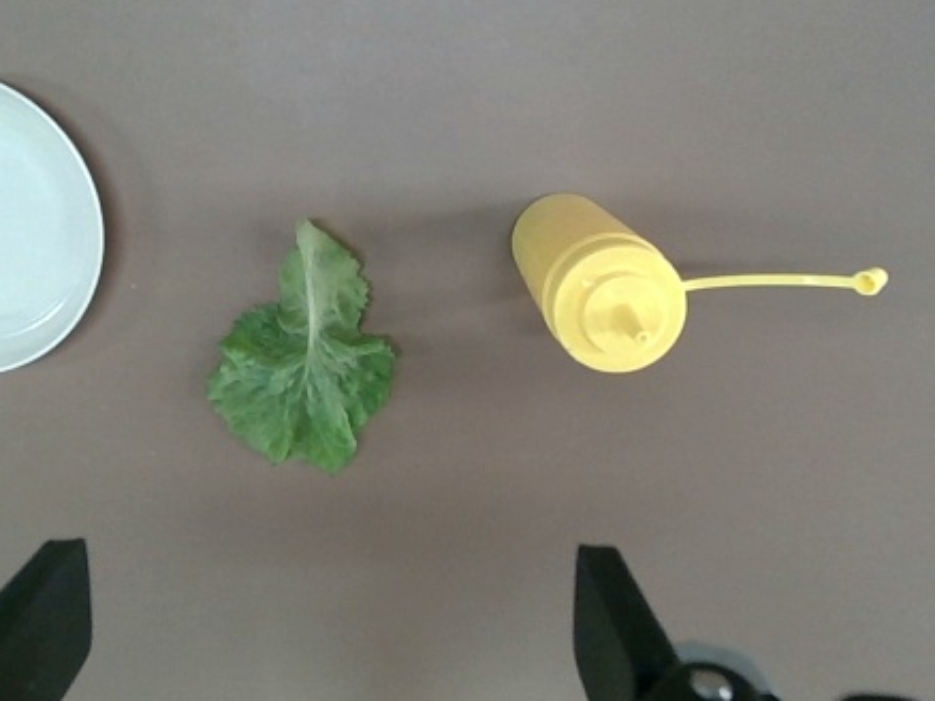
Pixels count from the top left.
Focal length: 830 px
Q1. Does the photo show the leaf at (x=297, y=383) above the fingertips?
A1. yes

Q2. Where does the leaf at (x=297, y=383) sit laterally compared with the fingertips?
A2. left 0.051 m

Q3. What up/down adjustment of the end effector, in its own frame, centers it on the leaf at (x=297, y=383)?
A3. down 0.063 m

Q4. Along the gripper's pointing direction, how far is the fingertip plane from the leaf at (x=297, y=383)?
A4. 0.380 m

